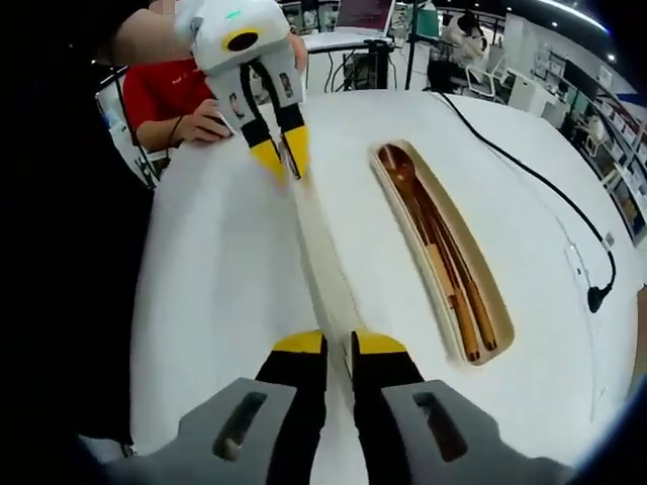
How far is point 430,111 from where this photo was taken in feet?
1.076

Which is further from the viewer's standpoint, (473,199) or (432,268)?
(473,199)

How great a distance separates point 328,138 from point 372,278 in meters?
0.205

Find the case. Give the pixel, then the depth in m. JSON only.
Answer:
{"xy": [495, 323], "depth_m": 0.120}

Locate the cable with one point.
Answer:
[596,298]

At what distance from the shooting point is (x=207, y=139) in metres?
0.303

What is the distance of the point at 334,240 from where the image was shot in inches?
7.27

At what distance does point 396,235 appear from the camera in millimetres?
183

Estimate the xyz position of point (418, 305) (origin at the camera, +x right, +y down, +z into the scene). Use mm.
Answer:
(63, 53, 148)

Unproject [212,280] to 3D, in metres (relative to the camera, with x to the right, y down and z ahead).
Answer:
(-0.112, 0.041, 0.170)

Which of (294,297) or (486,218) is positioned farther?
(486,218)

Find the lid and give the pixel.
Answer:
(318,253)

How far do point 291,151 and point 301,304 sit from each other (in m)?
0.130

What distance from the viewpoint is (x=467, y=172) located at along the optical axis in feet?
0.754

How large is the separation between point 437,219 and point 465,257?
0.143ft

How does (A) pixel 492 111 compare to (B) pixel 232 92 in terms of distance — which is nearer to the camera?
(B) pixel 232 92

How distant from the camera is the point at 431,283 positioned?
0.502ft

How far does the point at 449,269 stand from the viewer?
0.154 meters

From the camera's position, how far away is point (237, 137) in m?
0.306

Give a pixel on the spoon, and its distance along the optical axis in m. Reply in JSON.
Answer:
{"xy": [399, 162], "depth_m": 0.212}

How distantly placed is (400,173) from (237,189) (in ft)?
0.612
